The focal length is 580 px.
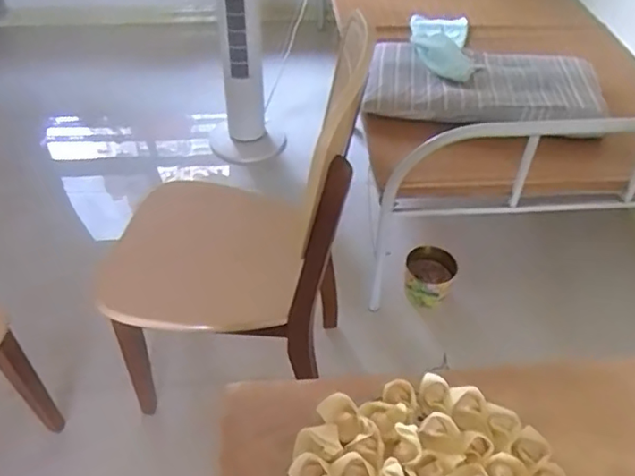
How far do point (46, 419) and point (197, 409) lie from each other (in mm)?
369

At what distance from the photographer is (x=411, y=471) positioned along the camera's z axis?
1.837 feet

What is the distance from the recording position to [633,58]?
7.135ft

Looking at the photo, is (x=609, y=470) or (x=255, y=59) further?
(x=255, y=59)

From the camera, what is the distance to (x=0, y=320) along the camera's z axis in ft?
3.81

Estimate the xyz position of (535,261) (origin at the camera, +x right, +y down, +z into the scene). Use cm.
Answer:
(82.8, 9.0, 218.9)

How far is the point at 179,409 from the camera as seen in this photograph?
151.5 centimetres

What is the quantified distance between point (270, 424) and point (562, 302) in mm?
1805

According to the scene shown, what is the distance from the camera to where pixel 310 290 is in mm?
1097

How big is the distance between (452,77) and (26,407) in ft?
4.92

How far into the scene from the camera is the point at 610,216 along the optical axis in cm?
203.7

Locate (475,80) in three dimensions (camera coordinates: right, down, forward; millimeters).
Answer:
(473, -471, 1728)

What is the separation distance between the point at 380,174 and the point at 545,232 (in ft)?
2.67

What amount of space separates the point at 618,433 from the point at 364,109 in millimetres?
1314

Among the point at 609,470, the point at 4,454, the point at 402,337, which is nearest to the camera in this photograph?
the point at 609,470

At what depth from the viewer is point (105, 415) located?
4.901ft

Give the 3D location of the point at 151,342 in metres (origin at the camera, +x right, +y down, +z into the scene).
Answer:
(-0.427, 0.268, 1.482)

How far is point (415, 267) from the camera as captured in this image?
71.32 inches

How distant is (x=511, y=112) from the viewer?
166.3 cm

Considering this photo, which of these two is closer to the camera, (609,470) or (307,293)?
(609,470)

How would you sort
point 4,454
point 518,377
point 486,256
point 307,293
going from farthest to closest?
1. point 486,256
2. point 4,454
3. point 307,293
4. point 518,377

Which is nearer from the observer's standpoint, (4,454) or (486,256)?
(4,454)

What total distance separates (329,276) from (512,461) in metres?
1.01
